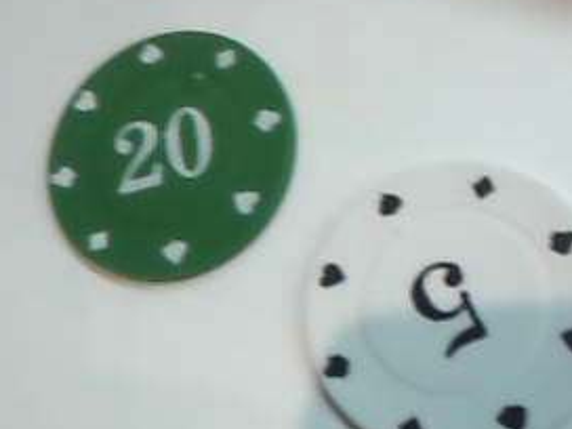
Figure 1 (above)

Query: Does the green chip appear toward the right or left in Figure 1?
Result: left
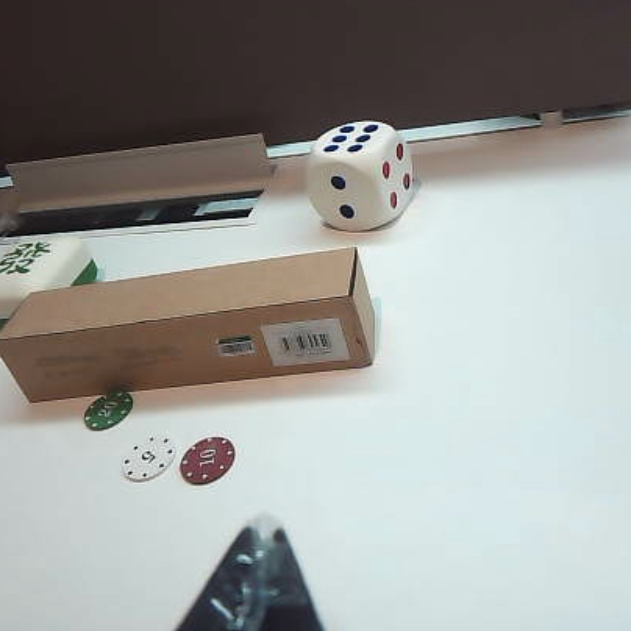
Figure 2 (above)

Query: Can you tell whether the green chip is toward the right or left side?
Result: left
